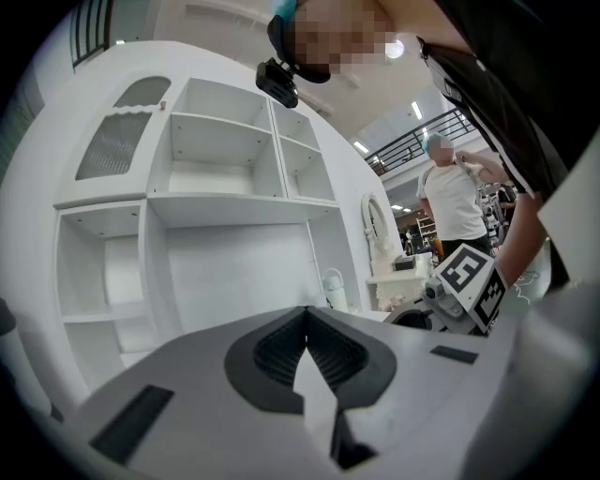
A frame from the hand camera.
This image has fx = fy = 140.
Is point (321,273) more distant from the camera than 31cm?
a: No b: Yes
b
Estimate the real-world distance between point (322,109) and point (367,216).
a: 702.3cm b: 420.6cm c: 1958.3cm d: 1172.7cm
b
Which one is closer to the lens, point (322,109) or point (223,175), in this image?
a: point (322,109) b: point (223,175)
b
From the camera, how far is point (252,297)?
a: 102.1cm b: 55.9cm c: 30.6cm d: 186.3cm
b
